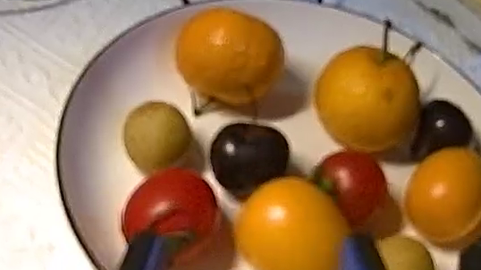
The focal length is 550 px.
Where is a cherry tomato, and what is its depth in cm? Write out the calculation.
Position in the image: (169, 210)
Opposite edges: (126, 200), (220, 213)
Size in pixels = √((220 - 126)² + (213 - 200)²) = 95 px
Real size ≈ 3.0 cm
Distance = focal length × real size / size in pixels = 550 × 3.0 / 95 = 17.4 cm
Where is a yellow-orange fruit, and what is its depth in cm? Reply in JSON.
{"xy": [291, 234], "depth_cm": 16.0}
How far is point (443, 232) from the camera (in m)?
0.184
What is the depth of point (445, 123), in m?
0.209
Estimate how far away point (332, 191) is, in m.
0.179
